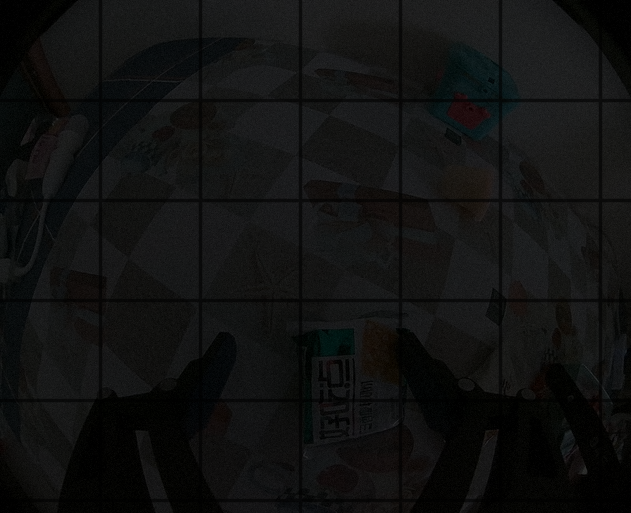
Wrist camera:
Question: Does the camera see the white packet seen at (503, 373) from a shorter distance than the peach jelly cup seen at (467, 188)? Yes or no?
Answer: yes

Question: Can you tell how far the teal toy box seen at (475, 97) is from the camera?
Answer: 143 mm

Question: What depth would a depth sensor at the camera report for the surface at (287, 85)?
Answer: 188 mm

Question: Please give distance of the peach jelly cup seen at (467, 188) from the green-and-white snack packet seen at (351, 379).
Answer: 147 mm

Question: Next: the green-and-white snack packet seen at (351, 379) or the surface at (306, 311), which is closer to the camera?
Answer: the green-and-white snack packet seen at (351, 379)

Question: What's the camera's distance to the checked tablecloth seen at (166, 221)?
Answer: 139 mm

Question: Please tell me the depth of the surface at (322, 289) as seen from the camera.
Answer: 138 mm

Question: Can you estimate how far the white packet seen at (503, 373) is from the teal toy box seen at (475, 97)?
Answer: 234 mm

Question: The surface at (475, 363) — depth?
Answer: 133 mm

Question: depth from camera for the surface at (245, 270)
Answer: 136 mm

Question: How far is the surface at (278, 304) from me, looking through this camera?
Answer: 133 mm

